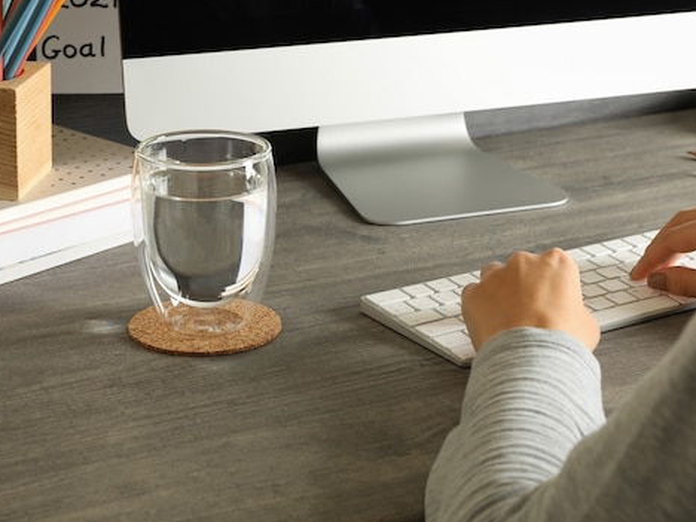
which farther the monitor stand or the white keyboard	monitor stand
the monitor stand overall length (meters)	0.20
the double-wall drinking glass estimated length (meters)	0.13
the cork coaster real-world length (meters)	0.10
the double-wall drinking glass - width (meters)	0.09
